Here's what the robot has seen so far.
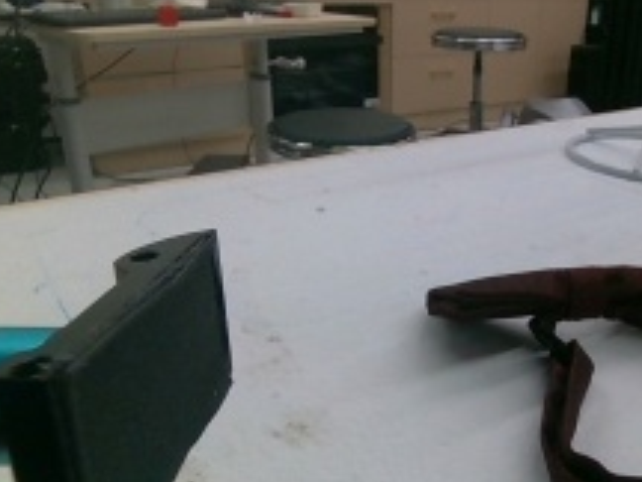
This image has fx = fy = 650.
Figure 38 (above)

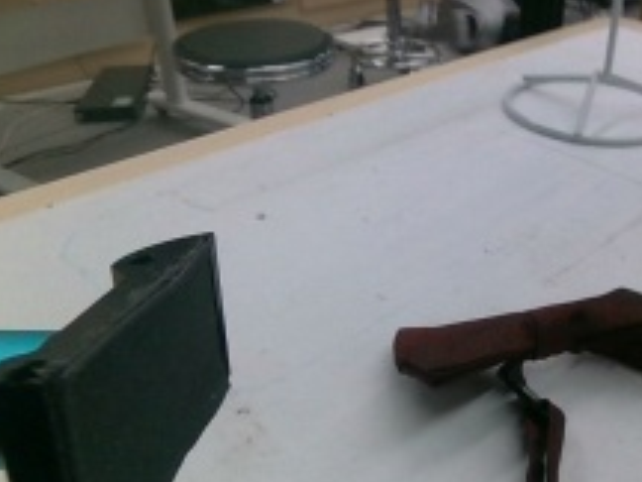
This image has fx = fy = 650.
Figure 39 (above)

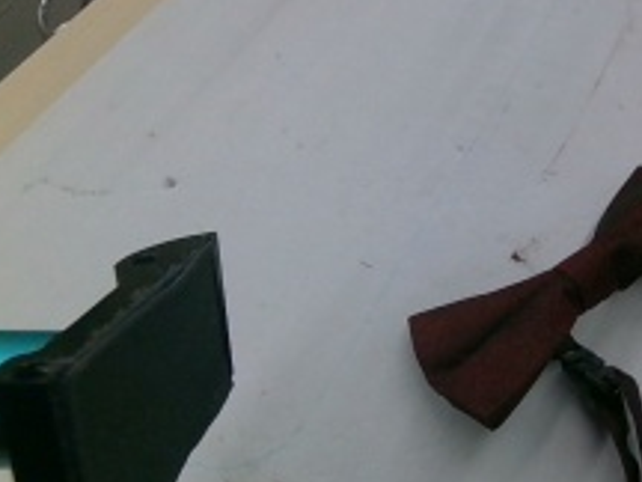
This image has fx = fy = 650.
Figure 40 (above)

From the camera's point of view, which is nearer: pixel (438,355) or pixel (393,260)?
pixel (438,355)
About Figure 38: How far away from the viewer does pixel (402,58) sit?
roughly 2987 mm
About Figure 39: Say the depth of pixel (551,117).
roughly 466 mm
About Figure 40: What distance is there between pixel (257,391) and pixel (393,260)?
roughly 68 mm
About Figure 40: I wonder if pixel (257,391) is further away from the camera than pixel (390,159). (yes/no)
no
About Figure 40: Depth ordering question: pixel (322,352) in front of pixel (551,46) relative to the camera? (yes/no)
yes
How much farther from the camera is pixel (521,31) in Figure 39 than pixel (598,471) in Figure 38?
2179 mm
